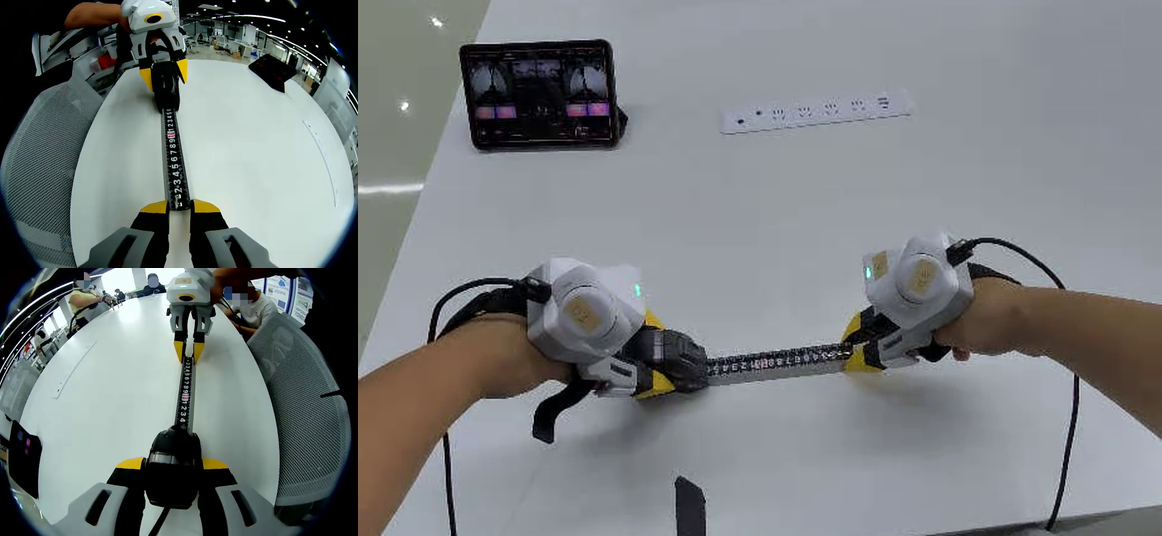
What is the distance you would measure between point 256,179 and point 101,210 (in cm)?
21.7

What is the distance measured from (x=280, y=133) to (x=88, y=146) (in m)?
0.383

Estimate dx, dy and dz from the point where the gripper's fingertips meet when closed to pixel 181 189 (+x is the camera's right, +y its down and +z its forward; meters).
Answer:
(-0.003, -0.010, -0.003)

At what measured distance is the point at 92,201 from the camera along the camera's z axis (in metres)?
0.121

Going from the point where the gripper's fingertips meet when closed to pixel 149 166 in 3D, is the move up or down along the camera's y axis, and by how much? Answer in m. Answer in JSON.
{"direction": "up", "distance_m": 0.029}

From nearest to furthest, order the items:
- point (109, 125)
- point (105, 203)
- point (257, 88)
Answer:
1. point (105, 203)
2. point (109, 125)
3. point (257, 88)

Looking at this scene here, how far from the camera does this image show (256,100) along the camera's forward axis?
0.782 feet

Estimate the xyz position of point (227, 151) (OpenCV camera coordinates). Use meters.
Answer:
(0.070, 0.013, 0.163)

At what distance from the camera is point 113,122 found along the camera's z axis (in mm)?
215

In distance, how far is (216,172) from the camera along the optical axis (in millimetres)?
146

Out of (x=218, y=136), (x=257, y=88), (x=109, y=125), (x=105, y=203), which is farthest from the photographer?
(x=257, y=88)

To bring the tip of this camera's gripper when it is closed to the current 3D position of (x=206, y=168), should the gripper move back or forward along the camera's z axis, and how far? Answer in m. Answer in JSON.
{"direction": "forward", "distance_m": 0.024}

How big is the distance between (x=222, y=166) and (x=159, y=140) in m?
0.101

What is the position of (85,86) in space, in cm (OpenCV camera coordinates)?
(-27.0, -15.9, 22.8)

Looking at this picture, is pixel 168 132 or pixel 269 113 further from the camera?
pixel 269 113

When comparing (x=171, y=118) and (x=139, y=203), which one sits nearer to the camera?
(x=139, y=203)

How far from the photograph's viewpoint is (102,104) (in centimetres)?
29.0

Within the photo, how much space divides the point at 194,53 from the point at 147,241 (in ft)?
12.963

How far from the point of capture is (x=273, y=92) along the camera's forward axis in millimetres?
273

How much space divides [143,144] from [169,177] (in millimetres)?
75

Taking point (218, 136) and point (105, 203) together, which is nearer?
point (105, 203)

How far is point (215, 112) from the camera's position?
212 millimetres

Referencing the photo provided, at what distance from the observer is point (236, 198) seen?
124 millimetres

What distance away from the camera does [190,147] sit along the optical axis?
0.556 ft

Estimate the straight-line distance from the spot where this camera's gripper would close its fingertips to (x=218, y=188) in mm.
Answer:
44

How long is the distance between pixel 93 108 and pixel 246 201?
1.290 feet

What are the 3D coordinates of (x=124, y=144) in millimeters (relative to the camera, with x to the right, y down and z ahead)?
(-91, 3, 179)
